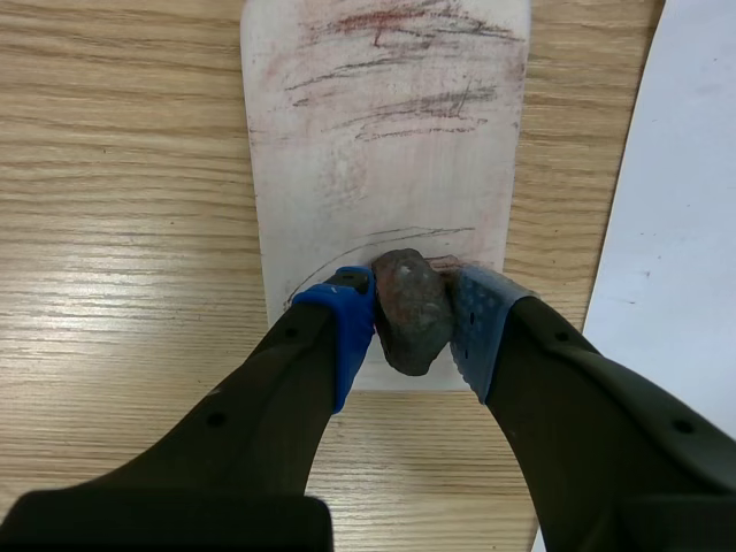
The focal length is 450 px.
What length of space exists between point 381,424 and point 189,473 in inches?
3.59

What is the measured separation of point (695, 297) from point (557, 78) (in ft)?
0.24

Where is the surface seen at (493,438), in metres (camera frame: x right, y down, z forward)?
(0.040, 0.051, 0.147)

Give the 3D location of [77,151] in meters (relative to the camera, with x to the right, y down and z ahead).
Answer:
(-0.076, -0.034, 0.115)

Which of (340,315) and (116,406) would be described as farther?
(116,406)

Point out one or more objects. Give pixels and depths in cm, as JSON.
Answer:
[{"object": "dark brown mineral", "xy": [412, 309], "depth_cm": 11.2}, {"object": "white streak plate", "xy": [345, 173], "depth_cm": 9.9}]

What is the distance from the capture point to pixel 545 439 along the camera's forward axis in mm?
93

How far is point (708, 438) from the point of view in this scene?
0.223ft

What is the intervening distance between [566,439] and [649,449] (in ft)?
0.07

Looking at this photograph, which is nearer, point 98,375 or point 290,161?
point 290,161

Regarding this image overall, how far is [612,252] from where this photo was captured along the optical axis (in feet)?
0.39

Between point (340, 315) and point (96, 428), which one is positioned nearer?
point (340, 315)

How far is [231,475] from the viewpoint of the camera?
2.50 inches

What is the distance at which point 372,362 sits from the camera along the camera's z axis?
0.409ft

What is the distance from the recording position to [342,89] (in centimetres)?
9.2

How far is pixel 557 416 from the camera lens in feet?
0.29

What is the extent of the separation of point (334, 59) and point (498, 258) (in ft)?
0.19

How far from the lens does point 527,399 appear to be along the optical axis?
0.10m
